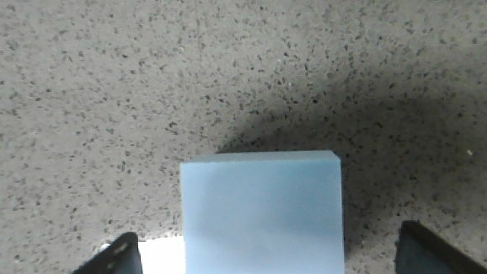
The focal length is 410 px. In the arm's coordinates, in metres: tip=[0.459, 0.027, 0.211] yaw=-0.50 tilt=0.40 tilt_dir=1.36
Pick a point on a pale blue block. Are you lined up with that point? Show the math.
Pale blue block: at (262, 212)
Spot straight below the gripper: (287, 234)
Offset right in the picture ≈ -0.009 m
Offset up in the picture ≈ 0.009 m
Picture right, in the arm's axes = (cos(yaw), sin(yaw)) = (cos(-0.50), sin(-0.50)) = (0.878, -0.479)
Picture up, in the arm's axes = (-sin(yaw), cos(yaw)) = (0.479, 0.878)
Move = offset right × picture right + offset up × picture up = -0.009 × (0.878, -0.479) + 0.009 × (0.479, 0.878) = (-0.004, 0.012) m
Target = tip + move = (0.459, 0.027) + (-0.004, 0.012) = (0.455, 0.039) m
Length of the move = √((-0.004)² + 0.012²) = 0.013 m
Lined up (within 0.02 m)? 0.013 < 0.02, so yes
